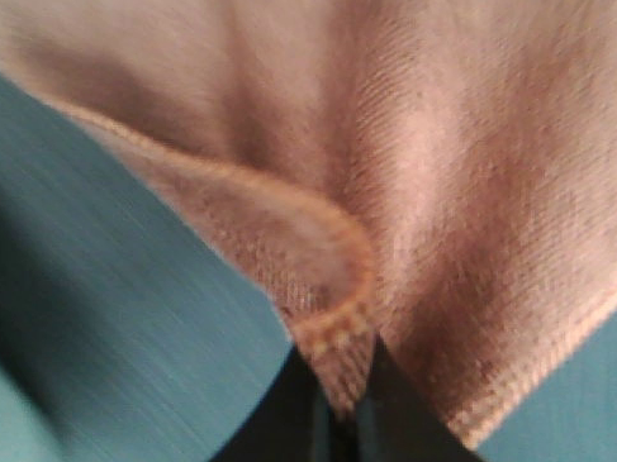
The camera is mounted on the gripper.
What is the true 3D distance from pixel (191, 319) to pixel (159, 168)?
a) 5.2 inches
b) 11.3 inches
c) 24.5 inches
d) 2.4 inches
d)
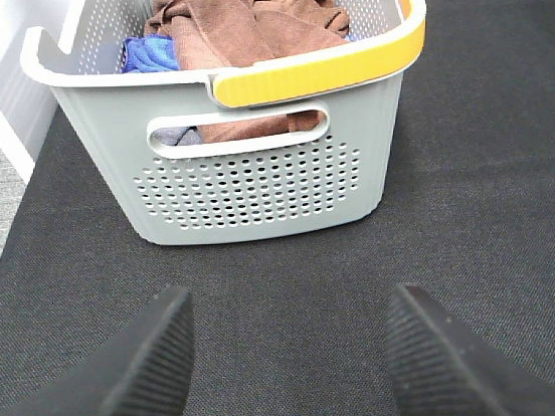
What is the true 3D distance from pixel (456, 197) to pixel (337, 85)?
a) 8.4 inches
b) 4.6 inches
a)
